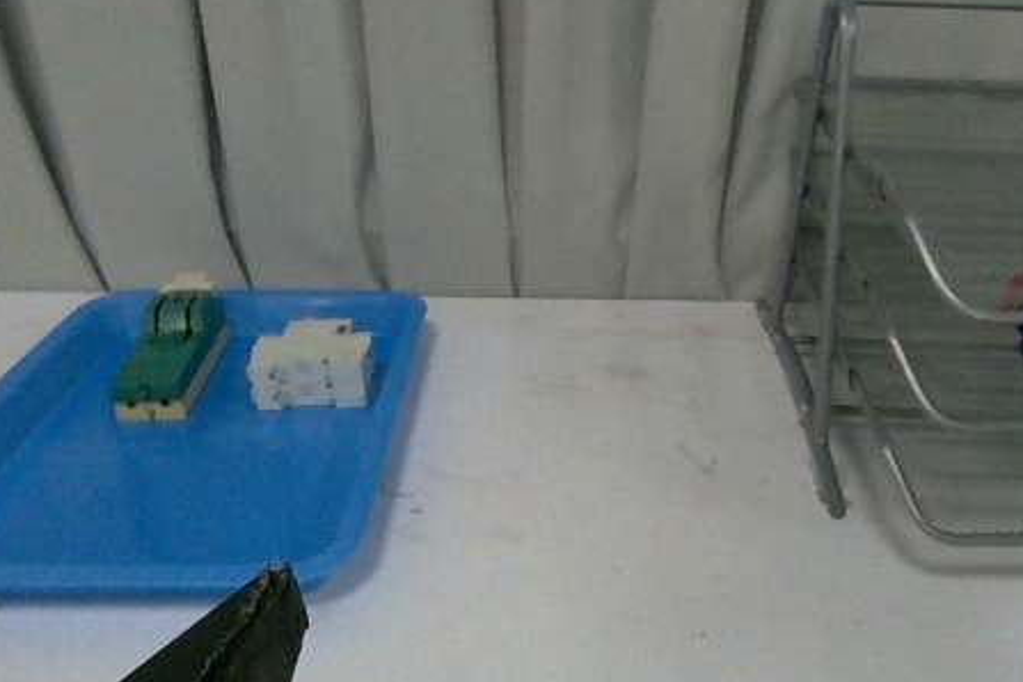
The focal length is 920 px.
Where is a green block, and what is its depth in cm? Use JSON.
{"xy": [170, 355], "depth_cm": 62.2}
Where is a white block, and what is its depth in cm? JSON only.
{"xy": [312, 367], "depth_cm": 60.7}
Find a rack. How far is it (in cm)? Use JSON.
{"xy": [831, 282], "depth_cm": 54.9}
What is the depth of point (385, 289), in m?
0.763
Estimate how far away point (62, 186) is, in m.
0.716
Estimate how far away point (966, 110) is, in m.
0.660
